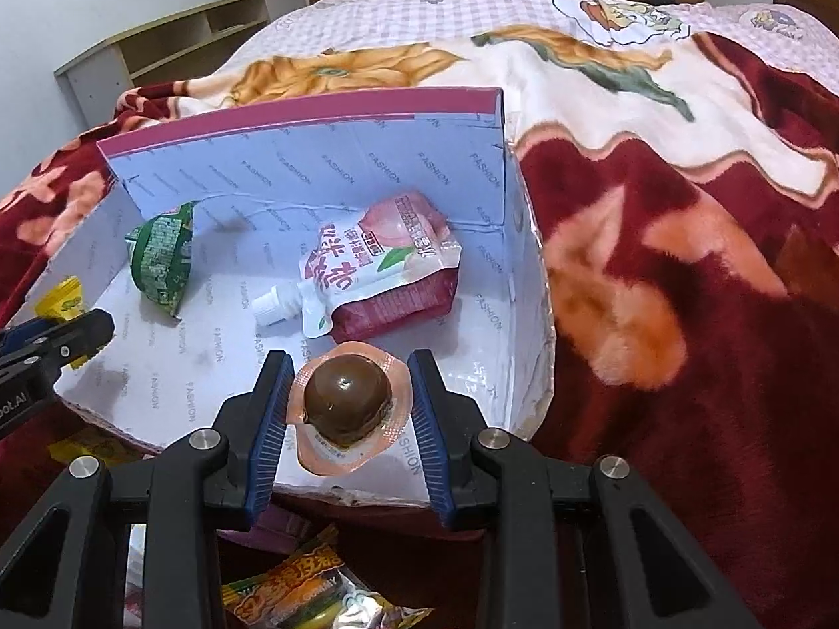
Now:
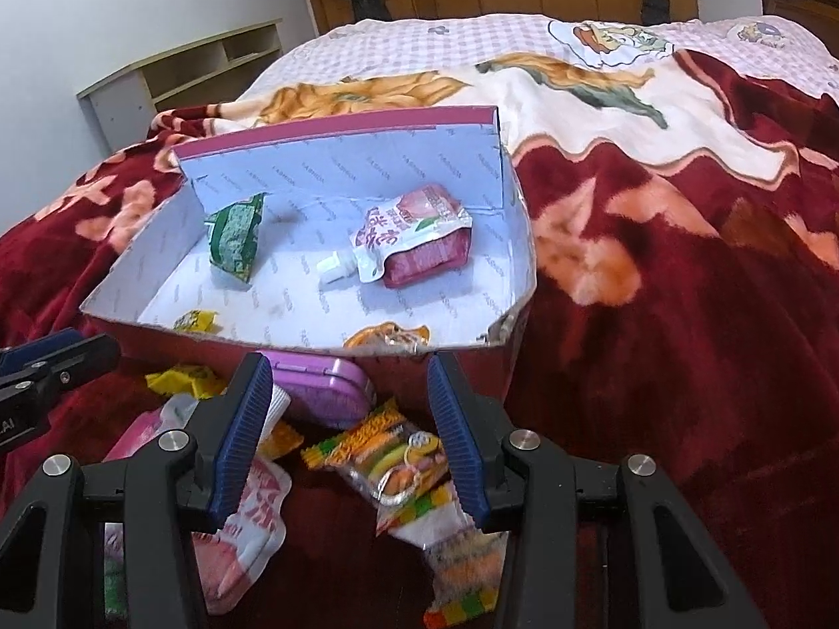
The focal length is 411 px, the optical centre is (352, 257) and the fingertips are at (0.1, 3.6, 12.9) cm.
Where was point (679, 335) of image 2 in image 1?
[733, 443]
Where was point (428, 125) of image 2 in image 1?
[403, 114]
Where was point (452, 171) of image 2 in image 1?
[436, 175]
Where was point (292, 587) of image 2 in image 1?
out of view
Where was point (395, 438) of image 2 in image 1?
[325, 594]
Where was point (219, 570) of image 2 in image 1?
out of view
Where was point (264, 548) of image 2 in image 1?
out of view
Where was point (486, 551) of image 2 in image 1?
out of view
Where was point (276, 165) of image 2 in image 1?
[212, 164]
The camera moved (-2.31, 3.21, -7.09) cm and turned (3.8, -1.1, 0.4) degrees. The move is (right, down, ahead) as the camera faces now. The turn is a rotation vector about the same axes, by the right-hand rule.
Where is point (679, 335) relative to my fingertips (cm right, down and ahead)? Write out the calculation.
Same point in image 1: (733, 443)
Lens distortion: too large to triangulate
Depth: about 14.7 cm
Right of the camera: about 15.5 cm
Down from the camera: about 3.7 cm
From the fingertips = (right, down, depth) - fingertips = (15.5, 3.7, 14.7) - (0.1, 3.6, 12.9) = (15.4, 0.1, 1.8) cm
Between the fingers? no
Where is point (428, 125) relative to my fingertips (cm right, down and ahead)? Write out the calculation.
Same point in image 1: (403, 114)
Lens distortion: too large to triangulate
Depth: about 26.0 cm
Right of the camera: about 5.0 cm
Down from the camera: about -8.8 cm
From the fingertips = (right, down, depth) - fingertips = (5.0, -8.8, 26.0) - (0.1, 3.6, 12.9) = (4.9, -12.4, 13.1) cm
Between the fingers? no
